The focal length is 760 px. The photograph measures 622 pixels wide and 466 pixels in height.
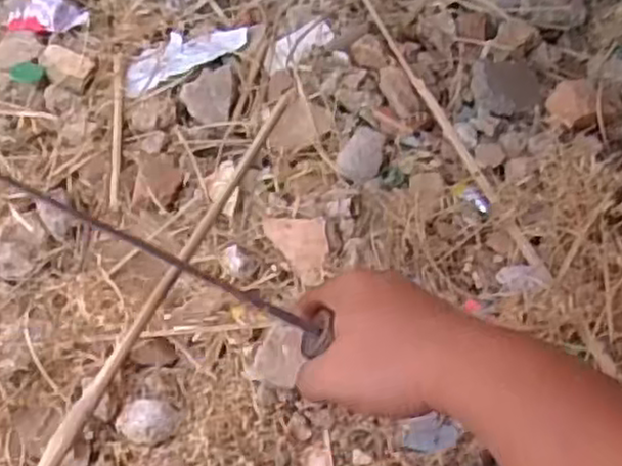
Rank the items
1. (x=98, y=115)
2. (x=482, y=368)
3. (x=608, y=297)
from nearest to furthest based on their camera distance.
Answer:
(x=482, y=368) < (x=608, y=297) < (x=98, y=115)

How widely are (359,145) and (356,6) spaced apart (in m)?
0.268

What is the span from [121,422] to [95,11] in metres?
0.654

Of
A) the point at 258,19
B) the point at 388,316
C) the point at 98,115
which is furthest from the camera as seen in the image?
the point at 258,19

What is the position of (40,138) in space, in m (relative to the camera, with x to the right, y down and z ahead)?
(-0.350, -0.123, 0.986)

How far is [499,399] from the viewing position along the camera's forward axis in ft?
1.111

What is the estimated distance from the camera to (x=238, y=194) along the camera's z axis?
2.982 ft

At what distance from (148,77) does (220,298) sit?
14.66 inches

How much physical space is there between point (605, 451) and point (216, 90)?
2.600 ft

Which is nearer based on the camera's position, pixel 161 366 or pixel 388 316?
pixel 388 316

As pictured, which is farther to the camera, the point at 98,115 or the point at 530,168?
the point at 98,115

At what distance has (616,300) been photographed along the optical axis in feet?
2.591

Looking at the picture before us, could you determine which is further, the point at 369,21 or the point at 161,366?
the point at 369,21

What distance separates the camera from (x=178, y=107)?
99.5 centimetres

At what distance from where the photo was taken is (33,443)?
761mm

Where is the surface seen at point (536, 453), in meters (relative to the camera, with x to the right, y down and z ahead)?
(0.095, 0.093, 0.318)

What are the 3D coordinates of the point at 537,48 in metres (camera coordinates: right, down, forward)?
(0.320, -0.261, 1.061)

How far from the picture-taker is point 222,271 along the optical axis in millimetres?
867

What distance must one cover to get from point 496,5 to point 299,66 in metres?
0.320

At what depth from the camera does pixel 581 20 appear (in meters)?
1.091

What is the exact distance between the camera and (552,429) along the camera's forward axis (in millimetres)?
314

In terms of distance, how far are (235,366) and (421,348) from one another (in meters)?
0.461

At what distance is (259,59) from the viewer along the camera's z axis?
1.054 meters
